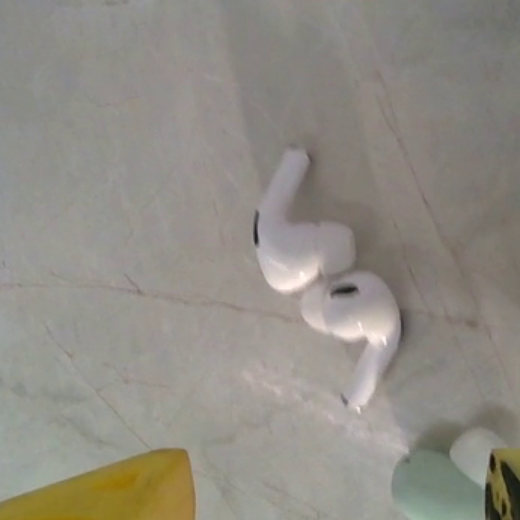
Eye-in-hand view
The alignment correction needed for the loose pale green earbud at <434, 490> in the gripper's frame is 22 millimeters right and 33 millimeters down.
